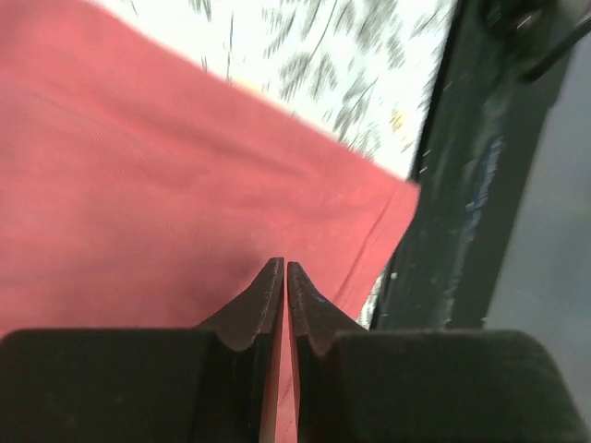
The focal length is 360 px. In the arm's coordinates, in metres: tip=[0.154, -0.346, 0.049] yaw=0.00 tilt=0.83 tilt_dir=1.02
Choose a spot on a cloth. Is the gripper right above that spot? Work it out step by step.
Cloth: pixel (154, 184)
Going straight down, the gripper lands at: (253, 250)
Gap right in the image ≈ -0.043 m
Gap up in the image ≈ 0.034 m
Image right, in the arm's axes = (cos(yaw), sin(yaw)) = (cos(0.00), sin(0.00)) = (1.000, 0.000)
Image up, in the arm's axes = (-sin(yaw), cos(yaw)) = (0.000, 1.000)
Move = gap right * image right + gap up * image up = -0.043 * (1.000, 0.000) + 0.034 * (0.000, 1.000) = (-0.043, 0.034) m
Target = tip + move = (0.154, -0.346) + (-0.043, 0.034) = (0.111, -0.312) m
Length of the move = sqrt((-0.043)^2 + 0.034^2) = 0.055 m
Lined up (within 0.02 m)? 0.055 >= 0.02, so no
